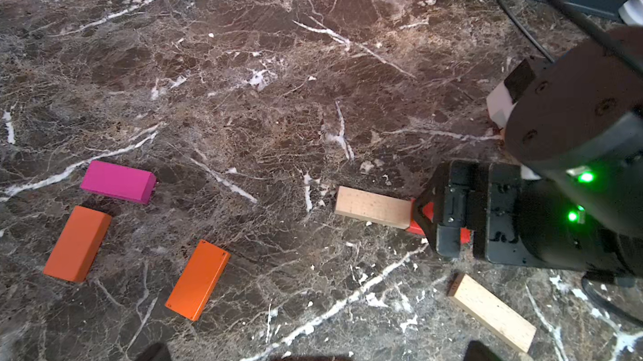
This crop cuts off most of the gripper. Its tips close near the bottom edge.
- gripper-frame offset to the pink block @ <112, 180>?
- Go 7.6 inches to the left, 1.5 inches down and 8.0 inches forward.
